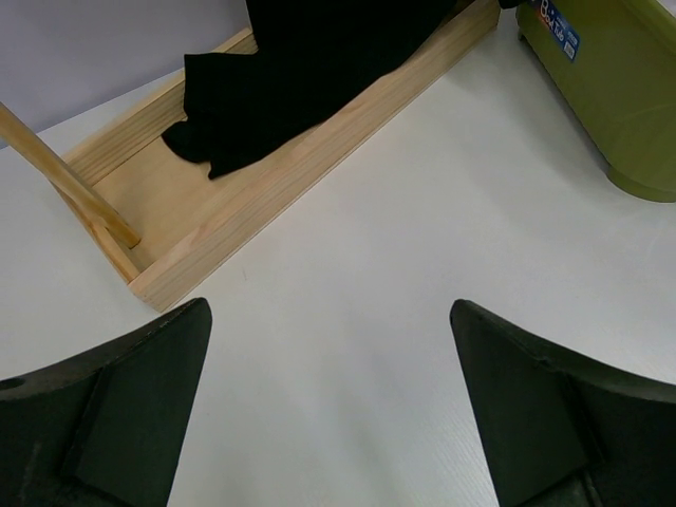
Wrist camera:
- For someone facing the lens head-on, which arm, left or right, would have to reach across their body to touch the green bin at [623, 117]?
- Right.
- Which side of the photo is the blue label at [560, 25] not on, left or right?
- Left.
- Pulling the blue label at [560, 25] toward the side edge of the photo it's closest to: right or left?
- Right.
